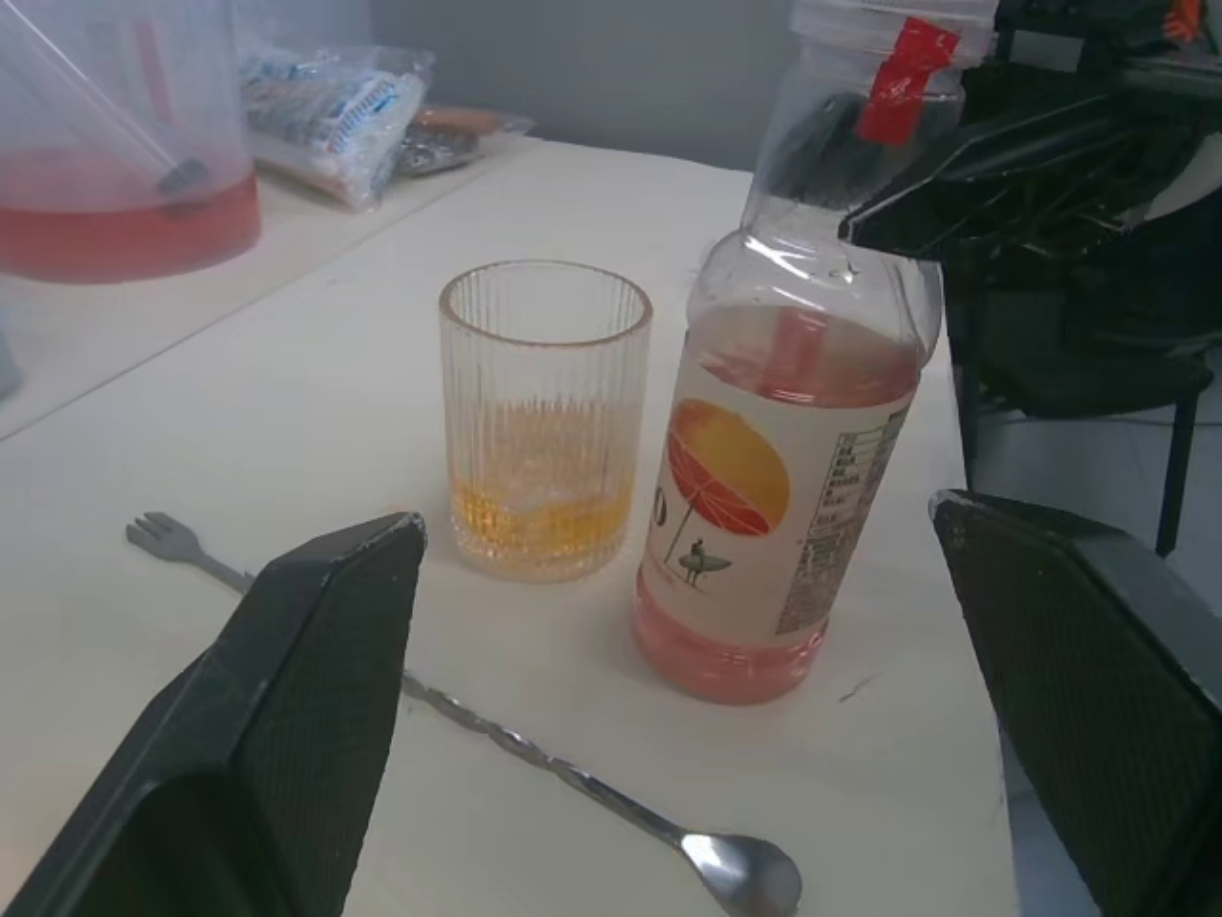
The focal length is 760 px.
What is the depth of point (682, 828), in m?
0.197
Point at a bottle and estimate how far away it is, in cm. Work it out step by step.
Position in the image: (812, 329)
Endpoints: (689, 306), (914, 390)
Apparent span = sqrt((914 - 689)**2 + (390 - 306)**2) = 240 px
True span ~ 5.7 cm
Depth = focal length * true span / apparent span = 760 * 5.7 / 240 = 18.1 cm
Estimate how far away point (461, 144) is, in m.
0.648
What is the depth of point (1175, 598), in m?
0.066
